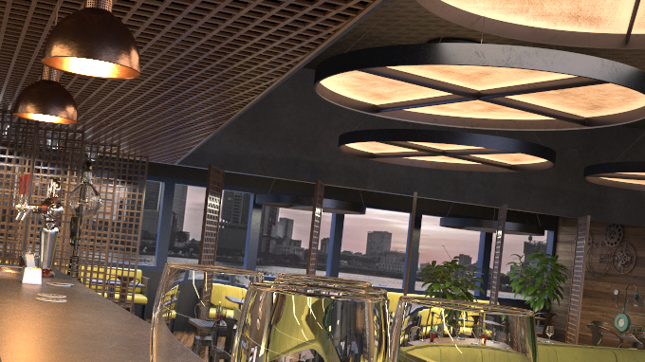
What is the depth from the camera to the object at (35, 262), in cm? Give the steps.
Edge pixels: (20, 261), (52, 266)
Actual size across the line of sight ≈ 14.9 cm
Apparent size = √((52 − 20)² + (266 − 261)²) = 32 px
Focal length ≈ 840 px
Depth = focal length × actual size ÷ apparent size = 840 × 14.9 ÷ 32 = 391.1 cm
